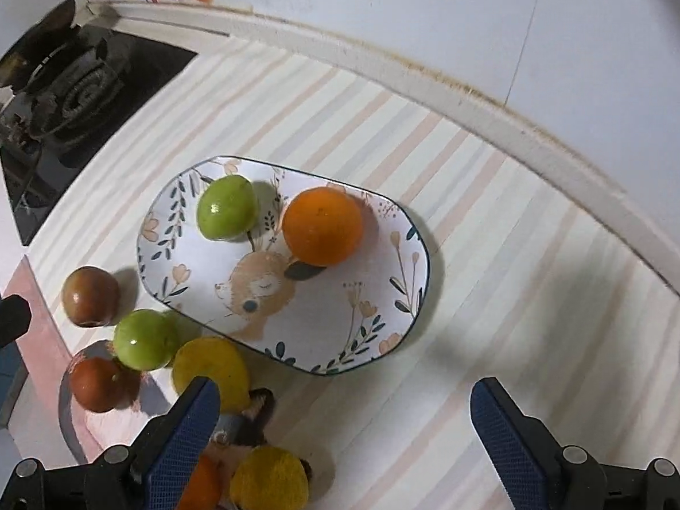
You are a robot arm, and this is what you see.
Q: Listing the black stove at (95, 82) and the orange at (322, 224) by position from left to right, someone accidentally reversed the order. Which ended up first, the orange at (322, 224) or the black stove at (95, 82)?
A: The orange.
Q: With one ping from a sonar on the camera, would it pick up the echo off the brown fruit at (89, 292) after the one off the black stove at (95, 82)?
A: No.
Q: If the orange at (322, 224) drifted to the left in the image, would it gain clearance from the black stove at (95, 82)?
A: No.
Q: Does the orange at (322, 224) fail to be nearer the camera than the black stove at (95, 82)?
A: No.
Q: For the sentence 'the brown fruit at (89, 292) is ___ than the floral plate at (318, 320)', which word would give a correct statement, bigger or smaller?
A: Smaller.
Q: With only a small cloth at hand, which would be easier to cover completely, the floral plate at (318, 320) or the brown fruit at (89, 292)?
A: The brown fruit.
